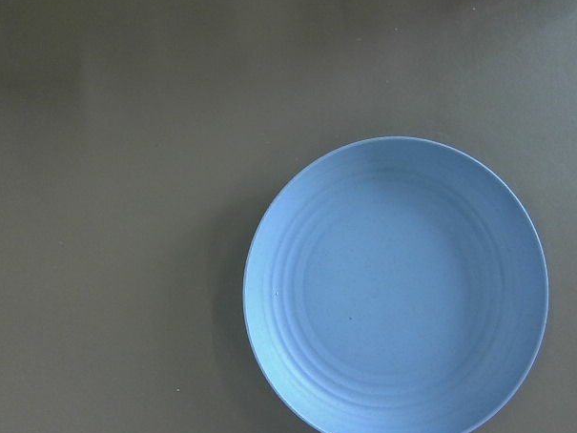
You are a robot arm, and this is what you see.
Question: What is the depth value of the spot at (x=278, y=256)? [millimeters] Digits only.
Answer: 331

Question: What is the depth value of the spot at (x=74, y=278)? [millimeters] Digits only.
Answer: 324

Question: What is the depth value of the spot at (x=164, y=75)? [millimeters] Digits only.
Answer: 337

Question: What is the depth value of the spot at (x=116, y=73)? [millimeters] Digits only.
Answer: 334

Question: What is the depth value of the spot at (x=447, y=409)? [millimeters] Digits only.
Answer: 331

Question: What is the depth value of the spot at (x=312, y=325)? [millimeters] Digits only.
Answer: 335

